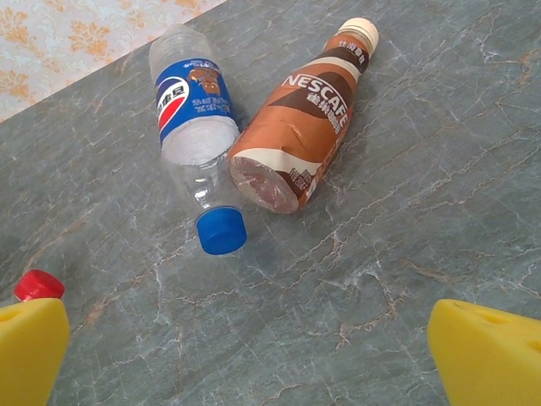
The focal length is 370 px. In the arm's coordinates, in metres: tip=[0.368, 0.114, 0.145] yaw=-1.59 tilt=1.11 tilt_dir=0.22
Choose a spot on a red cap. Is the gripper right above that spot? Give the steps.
Red cap: pixel (37, 285)
Where the gripper would land: (356, 372)
Offset right in the picture ≈ -0.211 m
Offset up in the picture ≈ 0.063 m
Picture right, in the arm's axes = (cos(yaw), sin(yaw)) = (cos(-1.59), sin(-1.59)) = (-0.019, -1.000)
Picture up, in the arm's axes = (-sin(yaw), cos(yaw)) = (1.000, -0.019)
Move = offset right × picture right + offset up × picture up = -0.211 × (-0.019, -1.000) + 0.063 × (1.000, -0.019) = (0.067, 0.210) m
New position = tip + move = (0.368, 0.114) + (0.067, 0.210) = (0.435, 0.324) m
Length of the move = √(0.067² + 0.210²) = 0.220 m
Lined up (within 0.02 m)? 0.220 ≥ 0.02, so no
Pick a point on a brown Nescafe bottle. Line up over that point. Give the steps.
Brown Nescafe bottle: pixel (304, 130)
Where the gripper would land: (356, 372)
Offset right in the picture ≈ 0.003 m
Offset up in the picture ≈ 0.121 m
Picture right, in the arm's axes = (cos(yaw), sin(yaw)) = (cos(-1.59), sin(-1.59)) = (-0.019, -1.000)
Picture up, in the arm's axes = (-sin(yaw), cos(yaw)) = (1.000, -0.019)
Move = offset right × picture right + offset up × picture up = 0.003 × (-0.019, -1.000) + 0.121 × (1.000, -0.019) = (0.121, -0.005) m
New position = tip + move = (0.368, 0.114) + (0.121, -0.005) = (0.489, 0.109) m
Length of the move = √(0.121² + (-0.005)²) = 0.121 m
Lined up before moving (within 0.02 m)? 0.121 ≥ 0.02, so no
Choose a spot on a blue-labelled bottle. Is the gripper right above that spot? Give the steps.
Blue-labelled bottle: pixel (188, 108)
Where the gripper would land: (356, 372)
Offset right in the picture ≈ -0.083 m
Offset up in the picture ≈ 0.176 m
Picture right, in the arm's axes = (cos(yaw), sin(yaw)) = (cos(-1.59), sin(-1.59)) = (-0.019, -1.000)
Picture up, in the arm's axes = (-sin(yaw), cos(yaw)) = (1.000, -0.019)
Move = offset right × picture right + offset up × picture up = -0.083 × (-0.019, -1.000) + 0.176 × (1.000, -0.019) = (0.178, 0.080) m
New position = tip + move = (0.368, 0.114) + (0.178, 0.080) = (0.546, 0.194) m
Length of the move = √(0.178² + 0.080²) = 0.195 m
Lined up (within 0.02 m)? 0.195 ≥ 0.02, so no
